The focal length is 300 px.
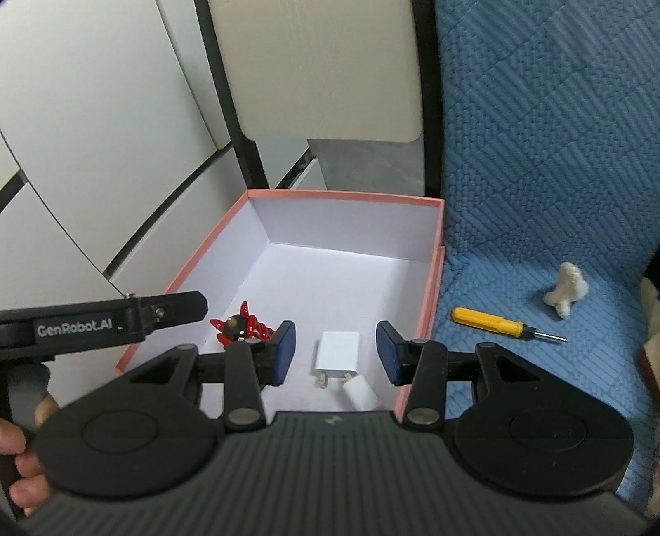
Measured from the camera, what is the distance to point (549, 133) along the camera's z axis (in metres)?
0.264

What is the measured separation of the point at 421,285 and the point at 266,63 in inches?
15.05

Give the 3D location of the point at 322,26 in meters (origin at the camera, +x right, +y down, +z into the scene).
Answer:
(-0.015, -0.262, 0.296)

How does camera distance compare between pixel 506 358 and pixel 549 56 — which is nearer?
pixel 506 358

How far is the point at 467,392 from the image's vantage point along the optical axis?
0.975ft

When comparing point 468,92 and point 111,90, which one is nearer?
point 468,92

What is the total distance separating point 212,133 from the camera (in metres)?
0.581

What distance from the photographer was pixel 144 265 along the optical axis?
48.4 centimetres

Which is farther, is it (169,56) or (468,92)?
(169,56)

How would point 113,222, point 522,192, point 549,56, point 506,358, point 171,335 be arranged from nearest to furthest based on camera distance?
point 506,358 → point 549,56 → point 522,192 → point 171,335 → point 113,222

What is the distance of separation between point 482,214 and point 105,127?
586 millimetres

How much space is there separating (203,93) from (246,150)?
0.628 ft

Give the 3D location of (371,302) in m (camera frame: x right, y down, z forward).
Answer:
(0.052, 0.080, 0.419)

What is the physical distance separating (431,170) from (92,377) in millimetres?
643

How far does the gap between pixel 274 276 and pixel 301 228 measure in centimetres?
9.1

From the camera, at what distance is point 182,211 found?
1.805ft

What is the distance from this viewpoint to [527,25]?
0.650 feet

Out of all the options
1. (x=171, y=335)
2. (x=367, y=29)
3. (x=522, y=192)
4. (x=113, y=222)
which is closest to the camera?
(x=367, y=29)

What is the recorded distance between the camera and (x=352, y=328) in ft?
1.307

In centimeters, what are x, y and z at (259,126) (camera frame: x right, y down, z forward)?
(-12.0, -18.8, 44.8)

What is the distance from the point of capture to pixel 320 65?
0.335 meters

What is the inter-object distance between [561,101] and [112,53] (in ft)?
2.093

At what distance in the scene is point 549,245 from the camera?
0.351m
